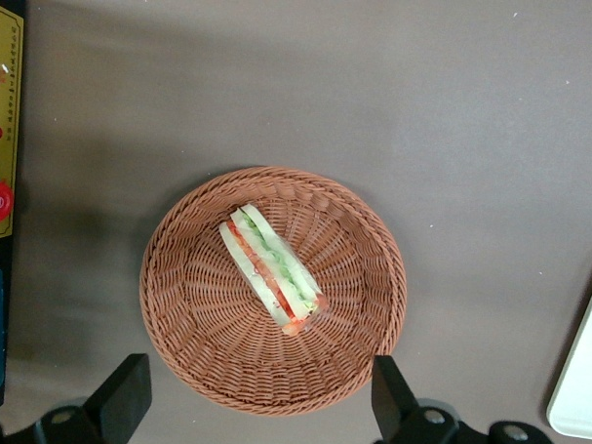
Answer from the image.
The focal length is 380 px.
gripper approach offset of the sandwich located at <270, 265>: 20.2 cm.
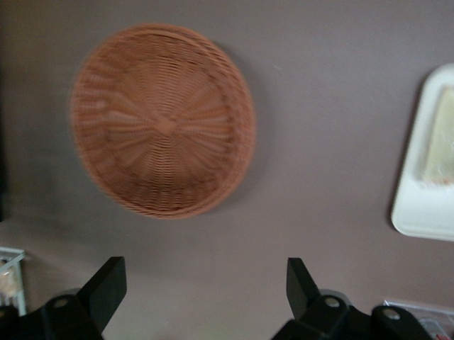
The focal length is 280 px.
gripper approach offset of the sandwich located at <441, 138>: 26.4 cm.
